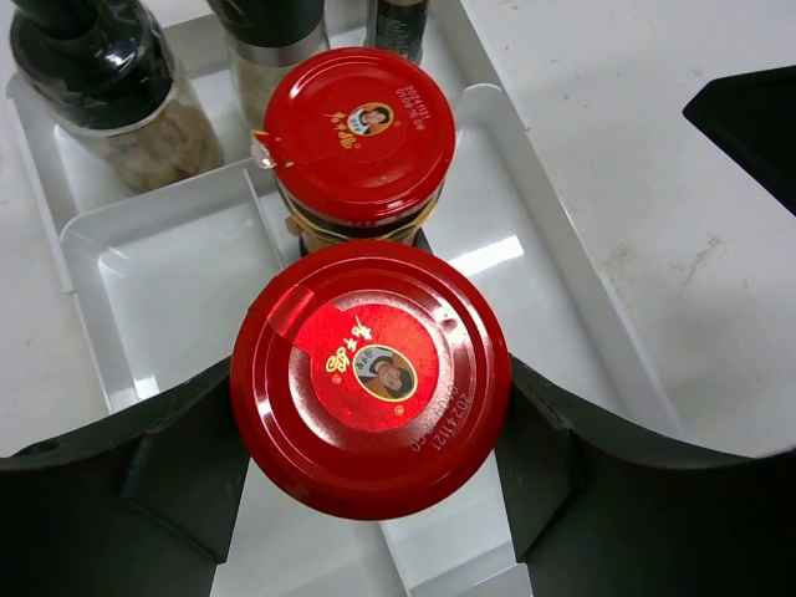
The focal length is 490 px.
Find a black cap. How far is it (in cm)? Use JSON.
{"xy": [266, 24], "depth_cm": 20.5}
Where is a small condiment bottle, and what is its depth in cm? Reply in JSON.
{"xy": [112, 83], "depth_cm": 19.6}
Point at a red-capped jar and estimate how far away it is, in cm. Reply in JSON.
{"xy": [371, 372], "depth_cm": 10.9}
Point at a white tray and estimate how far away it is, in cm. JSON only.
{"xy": [164, 268], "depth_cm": 28.6}
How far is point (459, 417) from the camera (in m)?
0.107
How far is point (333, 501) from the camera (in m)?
0.103
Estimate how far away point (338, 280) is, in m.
0.113
